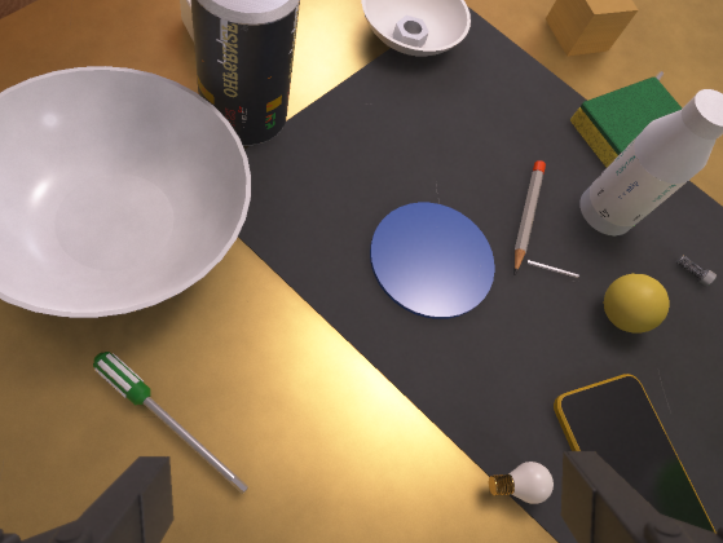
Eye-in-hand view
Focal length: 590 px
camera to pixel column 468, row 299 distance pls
about 424 millimetres

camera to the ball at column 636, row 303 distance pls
about 409 millimetres

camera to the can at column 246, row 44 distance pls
about 358 millimetres

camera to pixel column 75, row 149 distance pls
about 406 millimetres

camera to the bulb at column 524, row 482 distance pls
about 357 millimetres

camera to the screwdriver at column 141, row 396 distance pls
about 347 millimetres

